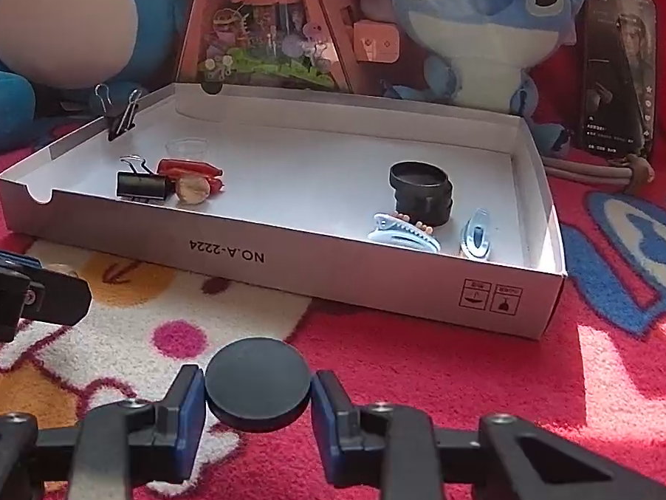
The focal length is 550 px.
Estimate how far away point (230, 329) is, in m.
0.236
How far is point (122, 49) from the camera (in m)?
0.462
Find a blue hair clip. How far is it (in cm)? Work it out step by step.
Position in the image: (388, 225)
Edge pixels: (376, 227), (436, 239)
Size in the image = sqrt((436 - 376)^2 + (239 - 227)^2) = 61 px
Physical size: about 3.3 cm
Distance from the camera = focal length * physical size / size in the image = 550 * 3.3 / 61 = 29.8 cm
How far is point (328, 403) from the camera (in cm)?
11.1
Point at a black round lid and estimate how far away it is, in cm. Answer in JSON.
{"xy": [256, 382], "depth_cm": 13.1}
